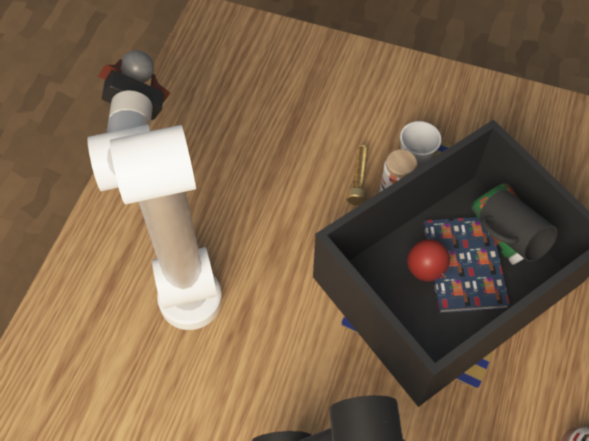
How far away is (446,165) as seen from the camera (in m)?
1.422

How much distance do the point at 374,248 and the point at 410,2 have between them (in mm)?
1729

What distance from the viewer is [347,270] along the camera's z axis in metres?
1.285

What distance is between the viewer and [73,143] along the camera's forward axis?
264.5 centimetres

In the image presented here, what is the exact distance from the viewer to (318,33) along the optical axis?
175.9cm

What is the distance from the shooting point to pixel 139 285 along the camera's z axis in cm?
145.9

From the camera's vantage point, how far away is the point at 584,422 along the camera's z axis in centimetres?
134.0

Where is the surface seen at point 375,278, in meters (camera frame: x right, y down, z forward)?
(0.149, 0.106, 1.463)

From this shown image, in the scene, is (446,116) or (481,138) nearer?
(481,138)

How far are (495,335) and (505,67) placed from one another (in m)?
1.746

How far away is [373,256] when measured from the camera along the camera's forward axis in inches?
58.46

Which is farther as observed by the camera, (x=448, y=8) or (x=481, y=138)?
(x=448, y=8)

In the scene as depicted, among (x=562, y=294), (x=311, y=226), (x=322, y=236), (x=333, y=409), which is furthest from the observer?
(x=311, y=226)

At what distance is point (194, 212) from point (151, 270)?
144mm

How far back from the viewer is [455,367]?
1.269 meters

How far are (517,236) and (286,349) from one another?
1.449ft

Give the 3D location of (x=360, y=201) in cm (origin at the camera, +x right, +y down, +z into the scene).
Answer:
(12.7, -3.7, 153.0)
